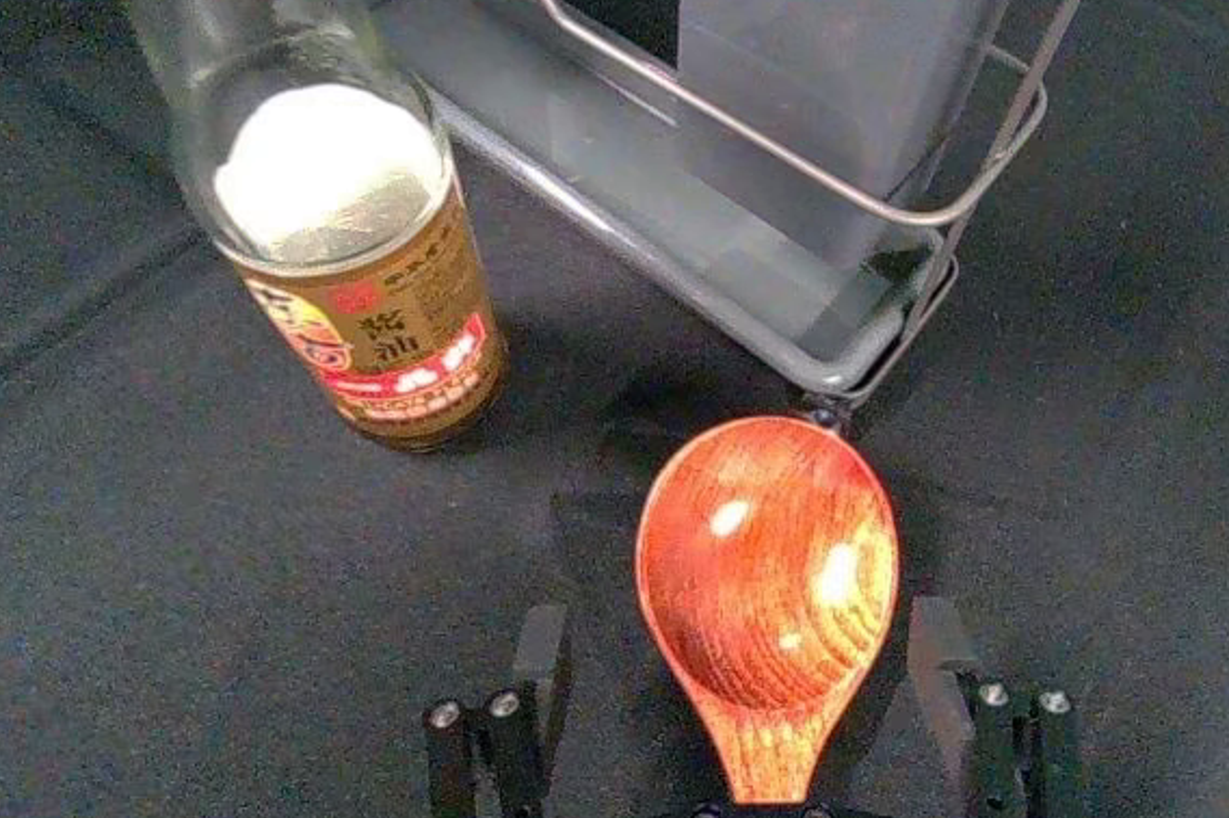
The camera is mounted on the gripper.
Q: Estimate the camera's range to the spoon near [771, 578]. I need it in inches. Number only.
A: 8.0
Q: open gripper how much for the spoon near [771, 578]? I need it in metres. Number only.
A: 0.059
